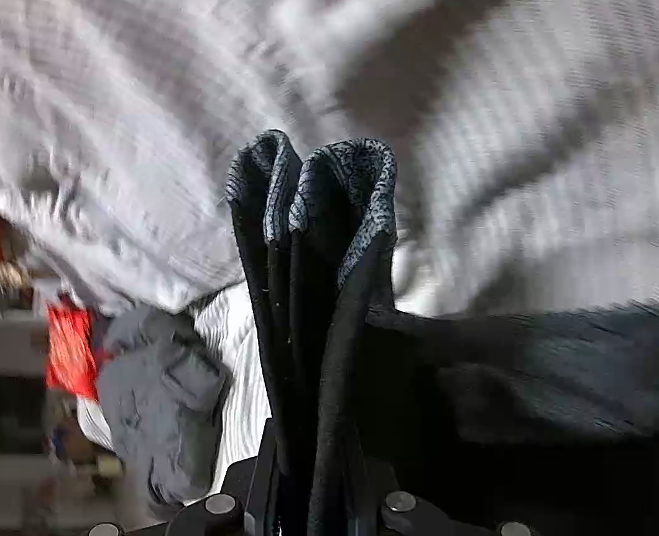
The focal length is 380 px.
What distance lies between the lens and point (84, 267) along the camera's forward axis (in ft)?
2.499

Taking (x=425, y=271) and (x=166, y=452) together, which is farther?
(x=166, y=452)

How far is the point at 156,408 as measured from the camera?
2.034 ft

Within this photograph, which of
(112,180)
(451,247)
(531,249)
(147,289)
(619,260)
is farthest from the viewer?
(147,289)

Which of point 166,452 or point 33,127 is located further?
point 166,452

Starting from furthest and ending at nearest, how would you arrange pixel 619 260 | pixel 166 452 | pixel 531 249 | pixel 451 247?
1. pixel 166 452
2. pixel 451 247
3. pixel 531 249
4. pixel 619 260

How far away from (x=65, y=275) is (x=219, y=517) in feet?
3.742

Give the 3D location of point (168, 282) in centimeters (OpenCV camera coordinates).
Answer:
(-28.4, 1.9, 63.9)

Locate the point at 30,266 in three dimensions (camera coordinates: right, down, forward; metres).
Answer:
(-0.940, -0.051, 0.952)

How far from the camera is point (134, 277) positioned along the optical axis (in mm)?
683

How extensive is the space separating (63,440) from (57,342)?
201.0 centimetres

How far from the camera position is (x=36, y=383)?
3.076 metres

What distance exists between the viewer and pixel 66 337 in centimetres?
133.5

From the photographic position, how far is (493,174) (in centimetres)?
24.0

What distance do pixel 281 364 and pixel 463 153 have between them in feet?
0.663

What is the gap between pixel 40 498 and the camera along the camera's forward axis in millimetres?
2570

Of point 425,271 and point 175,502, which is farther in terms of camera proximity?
point 175,502

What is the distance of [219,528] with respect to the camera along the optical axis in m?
0.064

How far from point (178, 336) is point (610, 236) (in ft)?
1.978

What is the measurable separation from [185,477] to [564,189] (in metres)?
0.634

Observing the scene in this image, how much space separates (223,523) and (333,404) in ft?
0.118

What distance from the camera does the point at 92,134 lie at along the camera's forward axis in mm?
360

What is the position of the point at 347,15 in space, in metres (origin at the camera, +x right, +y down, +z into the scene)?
(0.011, -0.127, 0.162)
